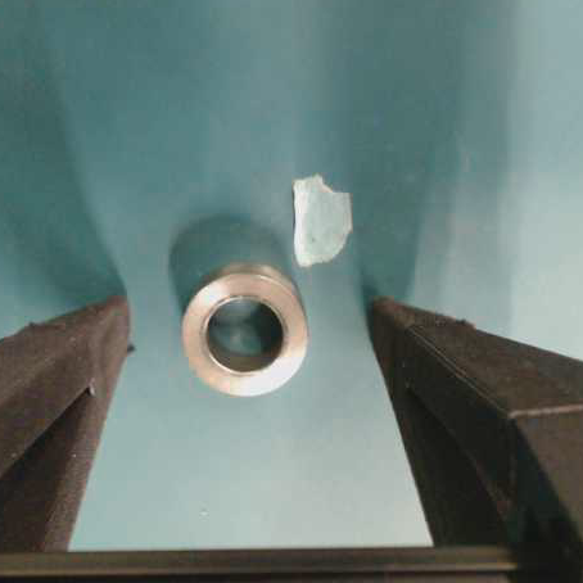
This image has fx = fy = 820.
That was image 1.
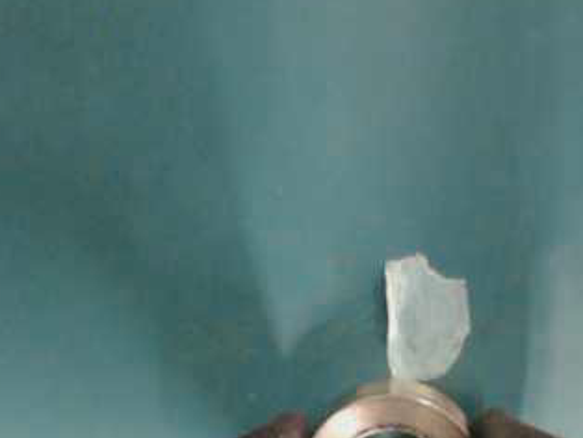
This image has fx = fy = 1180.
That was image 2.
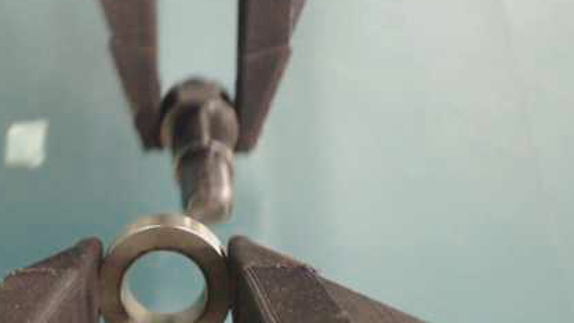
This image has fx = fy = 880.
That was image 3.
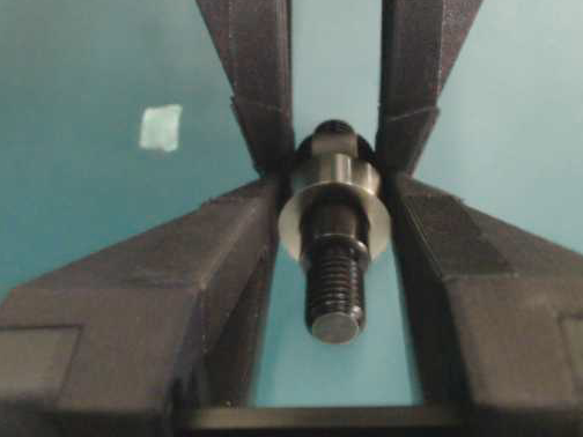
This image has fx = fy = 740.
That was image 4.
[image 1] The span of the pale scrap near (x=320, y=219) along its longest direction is 0.7 inches.
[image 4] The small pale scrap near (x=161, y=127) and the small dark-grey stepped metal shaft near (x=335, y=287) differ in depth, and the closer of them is the small dark-grey stepped metal shaft.
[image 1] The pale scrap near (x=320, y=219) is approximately 0.5 inches in width.
